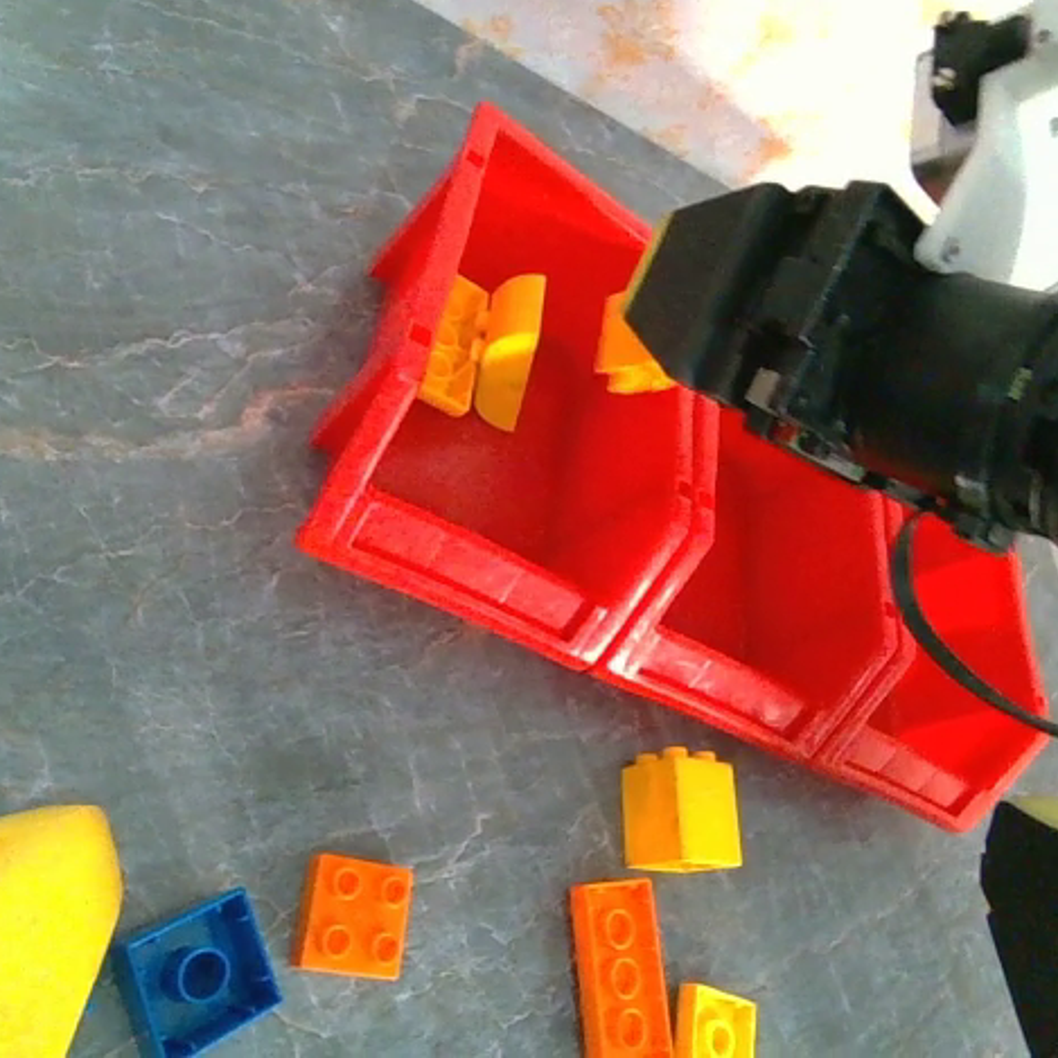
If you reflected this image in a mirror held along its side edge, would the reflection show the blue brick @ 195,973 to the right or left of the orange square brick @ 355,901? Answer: Right.
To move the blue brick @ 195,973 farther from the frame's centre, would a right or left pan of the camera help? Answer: Right.
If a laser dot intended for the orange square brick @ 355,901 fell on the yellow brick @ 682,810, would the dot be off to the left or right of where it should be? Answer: Right.
